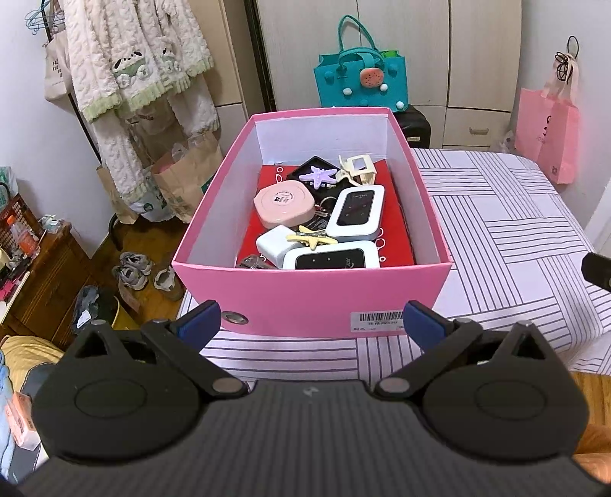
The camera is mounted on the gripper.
Question: Set the gripper width for the pink round case located at [285, 202]: how wide is it?
a. 7 cm
b. 5 cm
Answer: a. 7 cm

Question: Estimate the distance between the camera and the teal handbag.
a. 78 cm
b. 156 cm
c. 39 cm
Answer: a. 78 cm

Question: I want to know how far the teal handbag located at [361, 76] is from the striped white cloth located at [518, 247].
a. 71 cm
b. 19 cm
c. 10 cm
d. 37 cm
Answer: a. 71 cm

Question: What's the camera depth reading for the pink round case located at [285, 202]?
a. 36 cm
b. 113 cm
c. 64 cm
Answer: a. 36 cm

Question: Which of the pink box and the striped white cloth is the camera farther from?
a. the pink box
b. the striped white cloth
Answer: b. the striped white cloth

